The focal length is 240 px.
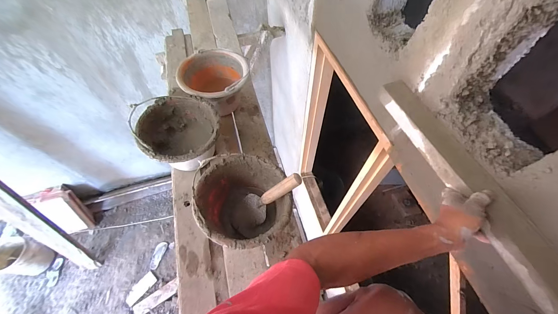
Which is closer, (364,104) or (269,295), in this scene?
(269,295)

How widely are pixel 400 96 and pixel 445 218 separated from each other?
0.291 m

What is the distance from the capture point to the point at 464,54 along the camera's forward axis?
42.4 cm

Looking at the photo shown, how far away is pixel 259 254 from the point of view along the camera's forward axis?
27.60 inches

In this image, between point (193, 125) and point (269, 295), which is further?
point (193, 125)

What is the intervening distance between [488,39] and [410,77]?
0.178 metres

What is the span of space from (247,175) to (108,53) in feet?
5.999

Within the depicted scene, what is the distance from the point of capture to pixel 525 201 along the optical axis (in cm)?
38.6

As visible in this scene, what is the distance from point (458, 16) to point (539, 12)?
3.96 inches

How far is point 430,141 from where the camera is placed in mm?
479

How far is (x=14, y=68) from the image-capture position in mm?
1949

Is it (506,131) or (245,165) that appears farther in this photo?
(245,165)

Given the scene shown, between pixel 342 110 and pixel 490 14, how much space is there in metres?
1.775

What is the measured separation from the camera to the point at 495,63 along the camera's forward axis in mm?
416

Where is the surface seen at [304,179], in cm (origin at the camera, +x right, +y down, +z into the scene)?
(22.3, 19.6, 210.2)

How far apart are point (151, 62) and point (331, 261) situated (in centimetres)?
214.4

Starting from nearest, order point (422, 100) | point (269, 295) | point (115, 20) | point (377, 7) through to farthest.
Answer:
point (269, 295) → point (422, 100) → point (377, 7) → point (115, 20)

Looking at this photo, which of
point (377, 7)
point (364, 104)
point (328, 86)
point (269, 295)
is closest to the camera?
point (269, 295)

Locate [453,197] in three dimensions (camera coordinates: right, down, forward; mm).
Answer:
(293, 69, 403)

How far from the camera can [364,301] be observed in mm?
392

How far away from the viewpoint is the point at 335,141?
2.273m

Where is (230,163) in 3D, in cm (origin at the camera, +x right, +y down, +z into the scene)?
(-13.7, 1.8, 68.7)

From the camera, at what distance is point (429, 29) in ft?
1.574
